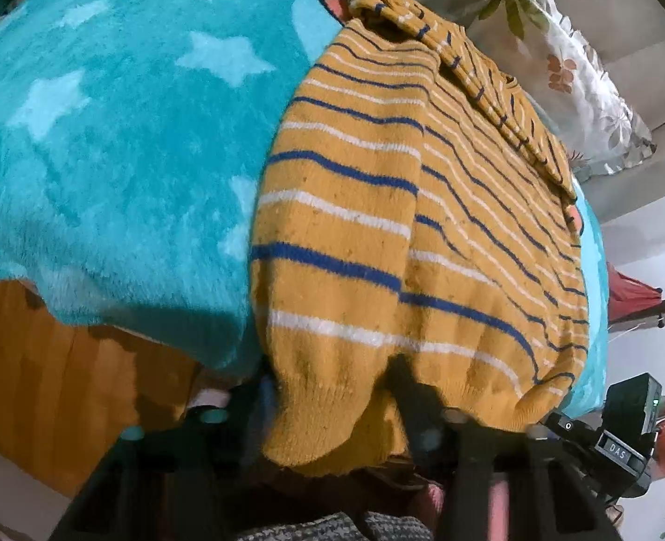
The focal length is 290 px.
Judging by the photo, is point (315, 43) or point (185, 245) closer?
point (185, 245)

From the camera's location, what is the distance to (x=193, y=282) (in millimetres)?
92

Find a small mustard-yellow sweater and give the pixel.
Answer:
(413, 234)

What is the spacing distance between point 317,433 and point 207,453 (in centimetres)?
4.6

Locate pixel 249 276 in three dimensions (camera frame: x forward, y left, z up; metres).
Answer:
(0.102, 0.030, -0.002)

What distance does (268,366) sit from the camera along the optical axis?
91 millimetres

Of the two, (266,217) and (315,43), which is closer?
(266,217)

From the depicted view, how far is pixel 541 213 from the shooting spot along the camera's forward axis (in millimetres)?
241

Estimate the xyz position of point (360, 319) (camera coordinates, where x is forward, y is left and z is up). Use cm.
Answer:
(9.5, -0.9, -1.6)

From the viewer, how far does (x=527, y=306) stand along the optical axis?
17.9 centimetres

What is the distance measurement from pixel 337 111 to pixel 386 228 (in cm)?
6.9

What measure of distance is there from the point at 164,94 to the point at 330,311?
0.12 meters

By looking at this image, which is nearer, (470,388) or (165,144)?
(165,144)

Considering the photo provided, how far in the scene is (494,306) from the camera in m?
0.14

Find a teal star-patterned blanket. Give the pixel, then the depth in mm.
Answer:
[106,150], 79 mm

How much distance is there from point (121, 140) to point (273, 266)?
8.4 centimetres

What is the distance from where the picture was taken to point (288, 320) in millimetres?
89

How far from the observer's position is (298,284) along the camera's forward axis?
0.302ft

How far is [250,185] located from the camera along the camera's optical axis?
109 millimetres
